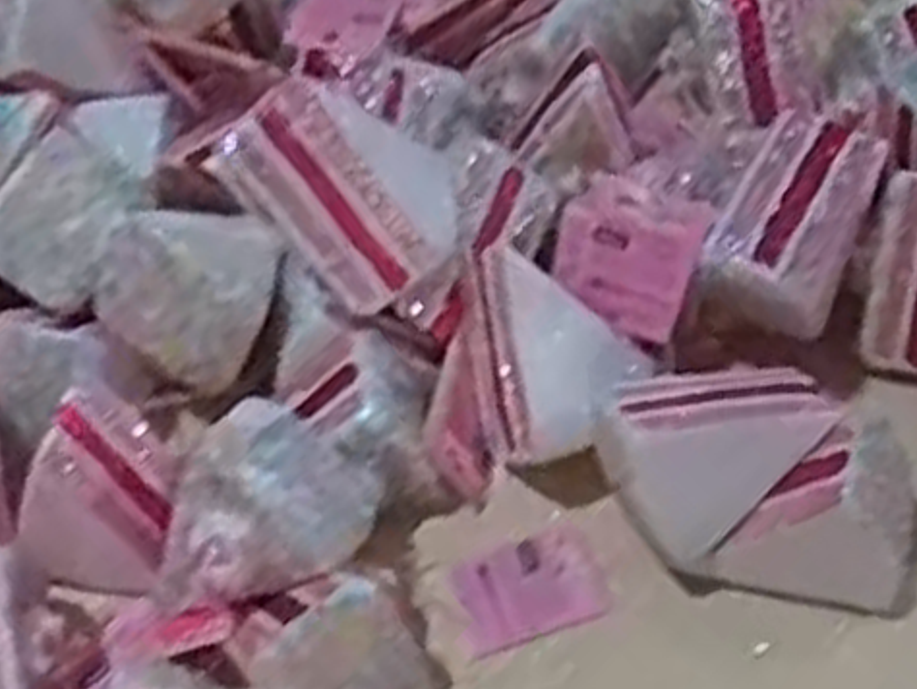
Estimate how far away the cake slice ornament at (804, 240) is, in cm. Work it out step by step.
Edges: (826, 115), (748, 323)
Real size ≈ 9.5 cm
Apparent size = √((826 − 748)² + (323 − 115)²) = 222 px
Focal length ≈ 1490 px
Distance = focal length × real size / apparent size = 1490 × 9.5 / 222 = 63.8 cm
